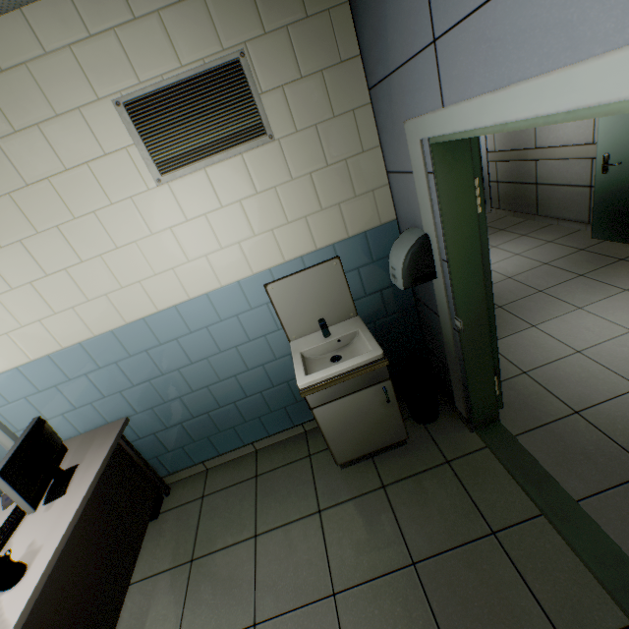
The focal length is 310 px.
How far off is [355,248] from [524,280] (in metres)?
2.79

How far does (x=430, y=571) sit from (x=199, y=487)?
201cm

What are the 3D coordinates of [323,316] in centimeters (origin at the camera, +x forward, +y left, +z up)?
(253, -8, -2)

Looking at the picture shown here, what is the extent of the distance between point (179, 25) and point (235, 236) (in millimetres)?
1138

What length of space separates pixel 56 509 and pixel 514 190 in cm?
705

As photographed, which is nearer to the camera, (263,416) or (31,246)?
(31,246)

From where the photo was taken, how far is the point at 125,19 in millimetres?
1644

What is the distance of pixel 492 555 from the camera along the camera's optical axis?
5.76 feet

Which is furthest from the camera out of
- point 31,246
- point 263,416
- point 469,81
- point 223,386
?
point 263,416

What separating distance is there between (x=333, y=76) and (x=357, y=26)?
10.1 inches

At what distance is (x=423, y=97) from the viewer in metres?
1.41

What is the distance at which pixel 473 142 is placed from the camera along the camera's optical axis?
1622 mm

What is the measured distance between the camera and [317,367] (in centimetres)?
229

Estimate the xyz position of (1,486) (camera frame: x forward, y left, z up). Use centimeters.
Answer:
(177, 176, -97)

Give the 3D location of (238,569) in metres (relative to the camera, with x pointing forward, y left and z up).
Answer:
(2.14, 0.52, -1.74)

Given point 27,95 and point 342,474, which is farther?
point 342,474

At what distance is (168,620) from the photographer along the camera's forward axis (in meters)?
2.02

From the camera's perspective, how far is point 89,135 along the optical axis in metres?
1.82

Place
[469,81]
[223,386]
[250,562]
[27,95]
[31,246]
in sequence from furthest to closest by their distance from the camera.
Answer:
1. [223,386]
2. [250,562]
3. [31,246]
4. [27,95]
5. [469,81]

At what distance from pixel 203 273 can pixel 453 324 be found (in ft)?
5.71

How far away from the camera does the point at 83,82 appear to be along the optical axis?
172 cm

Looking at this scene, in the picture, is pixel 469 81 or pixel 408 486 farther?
pixel 408 486

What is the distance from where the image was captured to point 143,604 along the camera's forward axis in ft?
7.06
